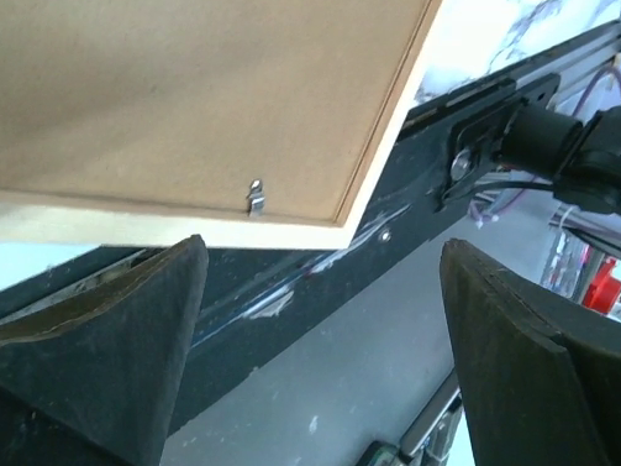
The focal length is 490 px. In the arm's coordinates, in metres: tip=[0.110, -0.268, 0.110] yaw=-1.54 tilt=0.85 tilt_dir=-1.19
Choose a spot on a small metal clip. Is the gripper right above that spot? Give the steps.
Small metal clip: at (257, 197)
Going straight down, the gripper lands at: (159, 140)
Gap right in the picture ~ 0.042 m
Gap up in the picture ~ -0.049 m
Picture right, in the arm's axes = (cos(yaw), sin(yaw)) = (cos(-1.54), sin(-1.54)) = (0.031, -1.000)
Picture up, in the arm's axes = (-sin(yaw), cos(yaw)) = (1.000, 0.031)
Move = gap right * picture right + gap up * picture up = 0.042 * (0.031, -1.000) + (-0.049) * (1.000, 0.031) = (-0.048, -0.044) m
New position = tip + move = (0.110, -0.268) + (-0.048, -0.044) = (0.062, -0.312) m
Length of the move = sqrt((-0.048)**2 + (-0.044)**2) = 0.065 m
Lined up (within 0.02 m)? 0.065 >= 0.02, so no
